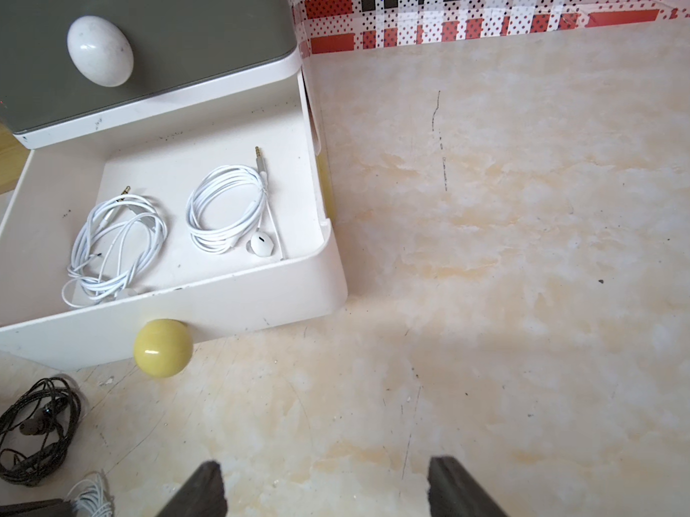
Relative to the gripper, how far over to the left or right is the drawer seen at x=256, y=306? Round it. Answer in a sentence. The lateral offset of the drawer seen at x=256, y=306 from the gripper fingertips is 4 centimetres to the left.
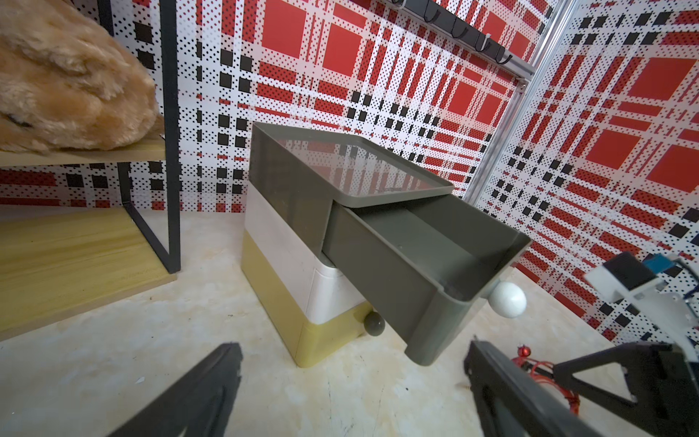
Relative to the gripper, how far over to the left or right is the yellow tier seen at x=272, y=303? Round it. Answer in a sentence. The lateral offset of the yellow tier seen at x=272, y=303 from the gripper fingertips is 11 centimetres to the left.
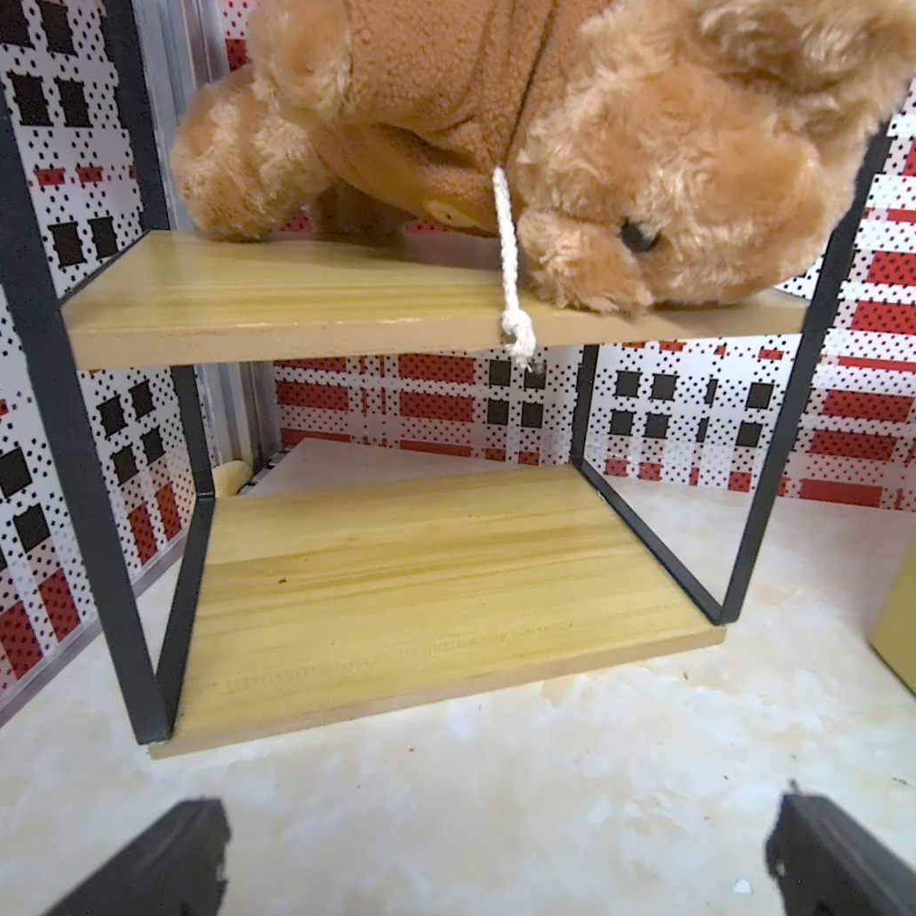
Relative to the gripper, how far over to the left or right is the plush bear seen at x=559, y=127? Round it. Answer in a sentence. The lateral offset of the plush bear seen at x=559, y=127 from the gripper fingertips is 2 centimetres to the right.
